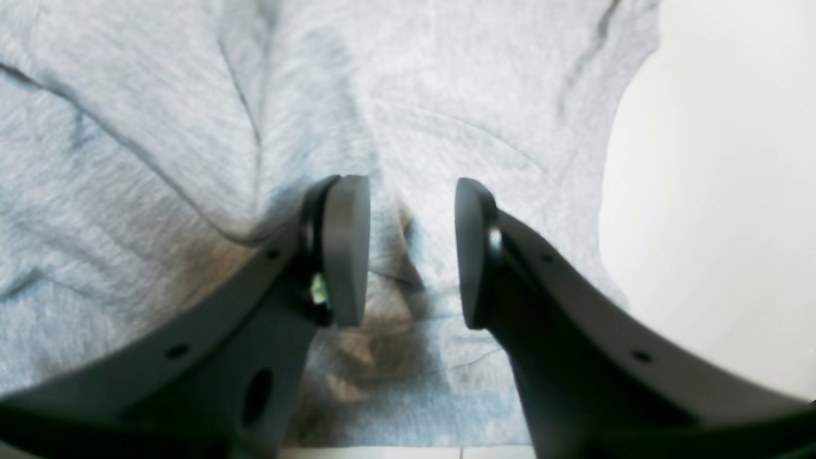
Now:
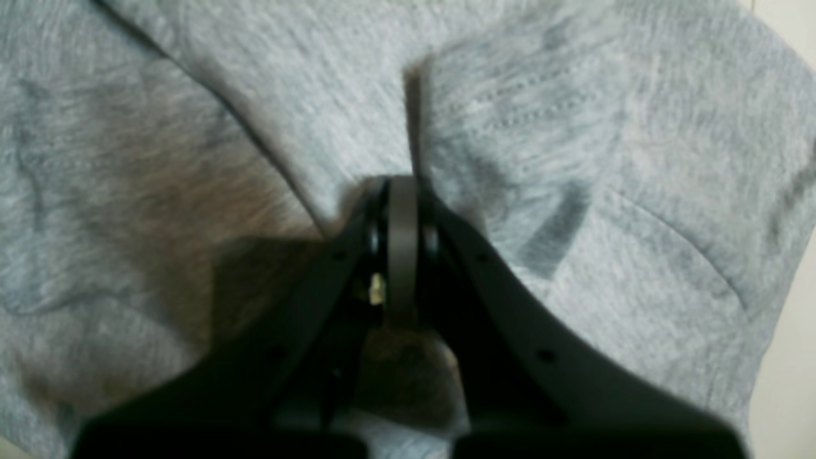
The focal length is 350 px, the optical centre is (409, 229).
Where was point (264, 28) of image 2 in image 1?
[84, 37]
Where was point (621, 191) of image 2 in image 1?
[420, 105]
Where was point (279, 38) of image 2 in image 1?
[102, 43]
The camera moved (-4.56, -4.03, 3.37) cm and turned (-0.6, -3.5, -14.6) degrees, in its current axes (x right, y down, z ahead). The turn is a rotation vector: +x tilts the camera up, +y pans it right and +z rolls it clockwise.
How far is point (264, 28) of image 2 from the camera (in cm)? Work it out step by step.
Same point in image 1: (84, 37)
Lens distortion: small
With the camera's turn undone = (84, 37) rotated by (0.6, 3.5, 14.6) degrees = (175, -29)
Disparity in x = 175 - 264 = -89 px
Pixels from centre = 175 - 409 = -234 px
Depth = (focal length * move right - pixels from centre * move ahead) / disparity = (350 * (-4.56) - (-234) * 3.37) / (-89) = (-1596 - (-788.58)) / (-89) = -807.42 / (-89) = 9.1 cm
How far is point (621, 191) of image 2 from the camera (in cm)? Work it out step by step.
Same point in image 1: (420, 105)
Lens distortion: small
With the camera's turn undone = (420, 105) rotated by (0.6, 3.5, 14.6) degrees = (473, 110)
Disparity in x = 473 - 621 = -148 px
Pixels from centre = 473 - 409 = 64 px
Depth = (focal length * move right - pixels from centre * move ahead) / disparity = (350 * (-4.56) - 64 * 3.37) / (-148) = (-1596 - 215.68) / (-148) = -1811.68 / (-148) = 12.2 cm
